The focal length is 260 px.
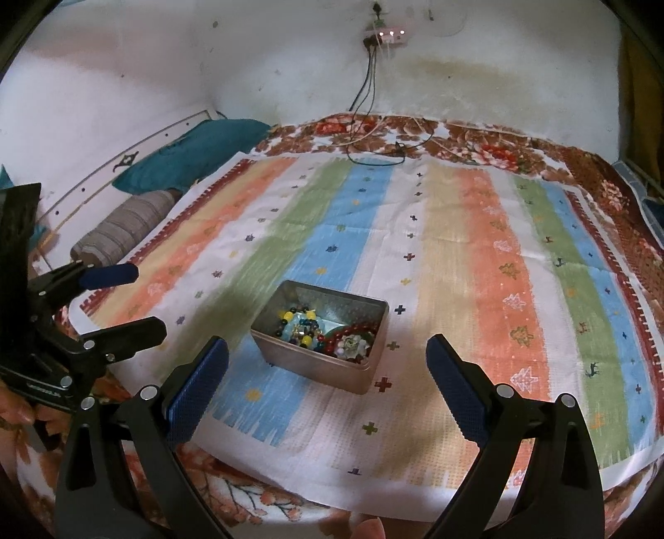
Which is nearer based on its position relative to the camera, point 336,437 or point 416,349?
point 336,437

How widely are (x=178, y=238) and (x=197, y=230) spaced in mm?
58

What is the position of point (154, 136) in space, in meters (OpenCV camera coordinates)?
(-0.821, -0.625, 0.847)

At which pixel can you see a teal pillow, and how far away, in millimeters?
(195,153), 807 millimeters

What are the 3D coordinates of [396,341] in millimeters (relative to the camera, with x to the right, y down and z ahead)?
(84, 92, 316)

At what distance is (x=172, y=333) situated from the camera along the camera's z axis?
35.0cm

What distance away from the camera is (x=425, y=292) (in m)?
0.37

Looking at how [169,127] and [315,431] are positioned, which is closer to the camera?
[315,431]

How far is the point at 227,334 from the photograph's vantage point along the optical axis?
34.9 centimetres

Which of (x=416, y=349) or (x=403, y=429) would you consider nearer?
(x=403, y=429)

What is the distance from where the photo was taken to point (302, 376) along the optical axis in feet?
0.97

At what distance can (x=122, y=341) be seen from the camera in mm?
94

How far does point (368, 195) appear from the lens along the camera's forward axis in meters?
0.60

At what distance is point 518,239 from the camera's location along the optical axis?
42.6 centimetres

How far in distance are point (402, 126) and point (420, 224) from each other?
64.1 cm

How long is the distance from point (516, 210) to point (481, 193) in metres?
0.10

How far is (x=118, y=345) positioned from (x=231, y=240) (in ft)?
1.52

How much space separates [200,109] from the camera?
3.422ft
